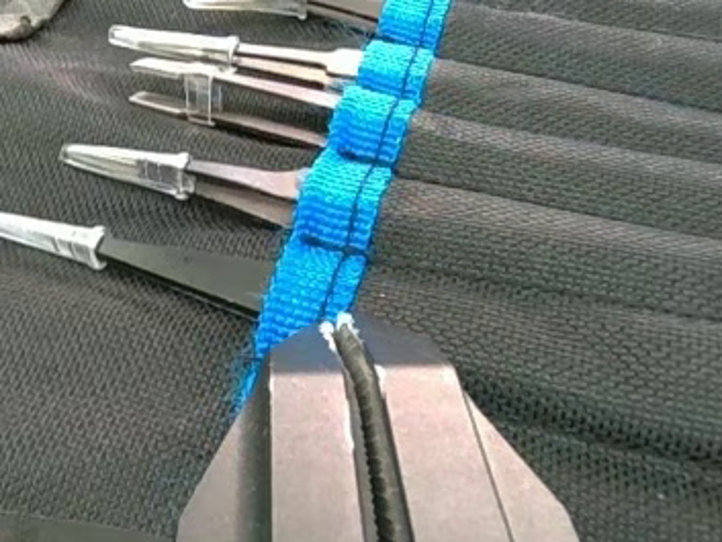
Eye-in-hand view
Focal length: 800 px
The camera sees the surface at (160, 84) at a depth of 165 mm.
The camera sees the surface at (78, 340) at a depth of 124 mm.
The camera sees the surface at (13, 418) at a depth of 115 mm.
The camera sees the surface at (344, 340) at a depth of 89 mm.
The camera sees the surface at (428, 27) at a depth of 170 mm.
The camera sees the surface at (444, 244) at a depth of 126 mm.
